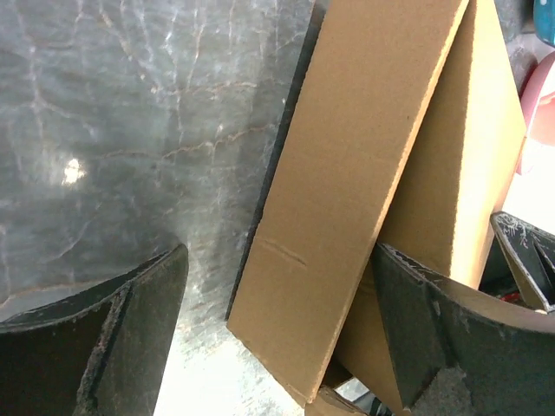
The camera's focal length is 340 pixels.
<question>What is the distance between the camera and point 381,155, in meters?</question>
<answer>0.130 m</answer>
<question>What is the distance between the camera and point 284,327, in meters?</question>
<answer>0.154 m</answer>
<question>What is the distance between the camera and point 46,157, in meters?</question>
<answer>0.106 m</answer>
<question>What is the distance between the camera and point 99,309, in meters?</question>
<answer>0.079 m</answer>
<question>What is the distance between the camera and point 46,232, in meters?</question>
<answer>0.112 m</answer>
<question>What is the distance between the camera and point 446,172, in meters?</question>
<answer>0.141 m</answer>
